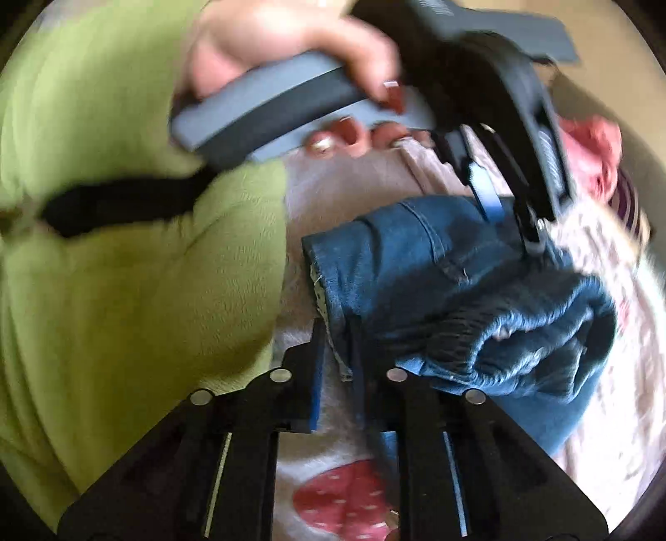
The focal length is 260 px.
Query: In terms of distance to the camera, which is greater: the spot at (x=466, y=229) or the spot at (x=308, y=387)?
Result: spot at (x=466, y=229)
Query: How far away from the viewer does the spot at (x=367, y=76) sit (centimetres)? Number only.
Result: 8.3
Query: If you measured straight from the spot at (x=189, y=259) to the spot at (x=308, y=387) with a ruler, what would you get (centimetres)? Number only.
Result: 9.5
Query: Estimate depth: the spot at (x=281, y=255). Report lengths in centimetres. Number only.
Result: 13.7
